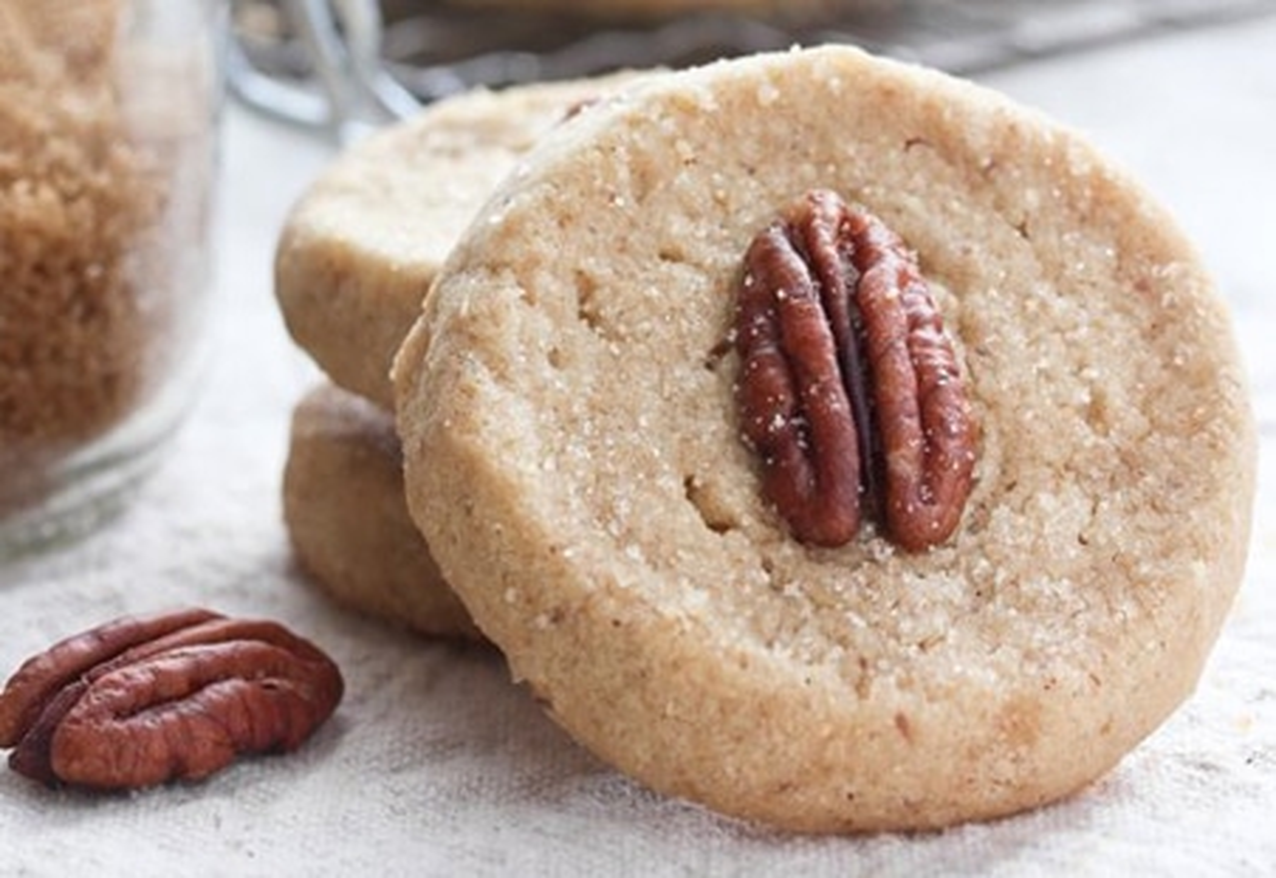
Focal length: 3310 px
Query: What's the minimum gripper opening that fits around the pecan half at <851, 379>?
(A) 17 mm (B) 31 mm
Result: A
Query: How big is the pecan half at <851, 379> along its longest side?
(A) 8 mm (B) 50 mm (C) 14 mm (D) 27 mm
Result: D
Query: How far does the camera sit from the pecan half at <851, 379>?
(A) 596 mm (B) 248 mm (C) 384 mm
Result: B
